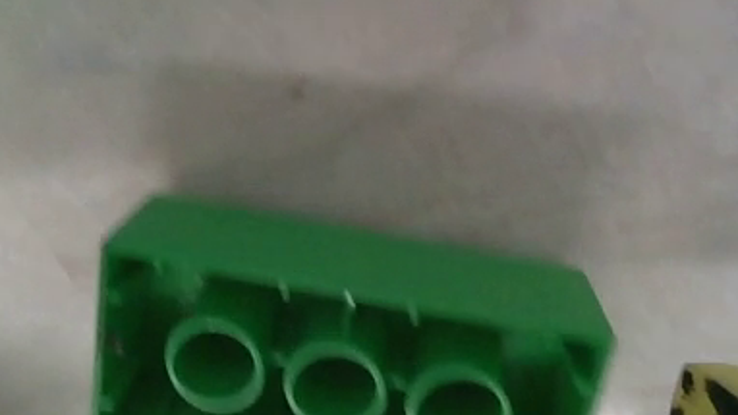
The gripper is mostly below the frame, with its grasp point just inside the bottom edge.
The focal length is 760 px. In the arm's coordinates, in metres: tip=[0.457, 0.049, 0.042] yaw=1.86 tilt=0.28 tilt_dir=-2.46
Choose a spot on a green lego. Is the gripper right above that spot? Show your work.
Green lego: pixel (437, 369)
Going straight down, the gripper lands at: (332, 382)
Error right in the image: about 0.013 m
Error up in the image: about 0.003 m
Image right, in the arm's axes = (cos(yaw), sin(yaw)) = (cos(1.86), sin(1.86)) = (-0.285, 0.958)
Image up, in the arm's axes = (-sin(yaw), cos(yaw)) = (-0.958, -0.285)
Move = error right * image right + error up * image up = 0.013 * (-0.285, 0.958) + 0.003 * (-0.958, -0.285) = (-0.007, 0.012) m
New position = tip + move = (0.457, 0.049) + (-0.007, 0.012) = (0.450, 0.061) m
Distance to move = sqrt((-0.007)^2 + 0.012^2) = 0.014 m
Lined up (within 0.02 m)? 0.014 < 0.02, so yes
